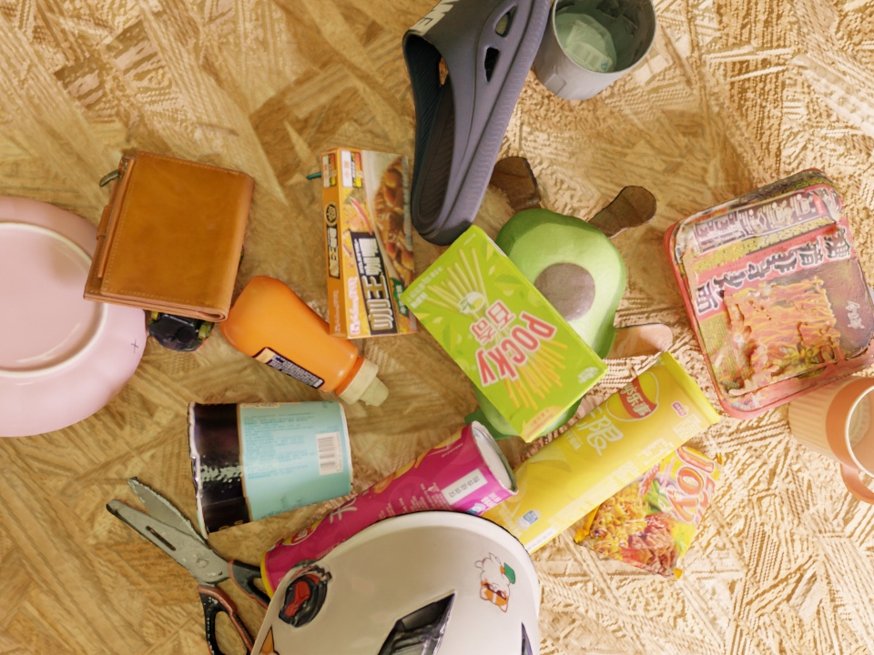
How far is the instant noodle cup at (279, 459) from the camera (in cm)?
68.1
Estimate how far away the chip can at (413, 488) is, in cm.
68.7
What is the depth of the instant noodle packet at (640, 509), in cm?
75.7
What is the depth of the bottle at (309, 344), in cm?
69.8
